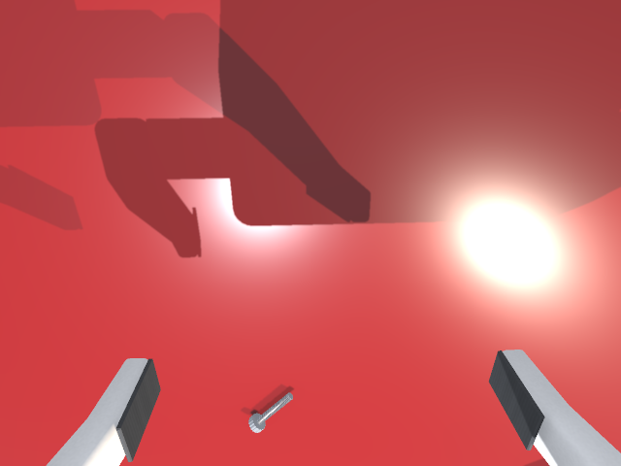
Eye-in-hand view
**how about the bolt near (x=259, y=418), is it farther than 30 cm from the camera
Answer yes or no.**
no

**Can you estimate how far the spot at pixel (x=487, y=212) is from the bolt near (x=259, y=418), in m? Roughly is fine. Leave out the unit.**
0.16

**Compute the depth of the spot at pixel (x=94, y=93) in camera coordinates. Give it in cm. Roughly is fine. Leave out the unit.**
14

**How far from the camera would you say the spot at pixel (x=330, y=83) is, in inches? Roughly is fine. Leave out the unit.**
5

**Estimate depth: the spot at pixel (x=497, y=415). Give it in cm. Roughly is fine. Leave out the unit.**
22

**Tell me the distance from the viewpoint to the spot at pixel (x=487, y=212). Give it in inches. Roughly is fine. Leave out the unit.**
6

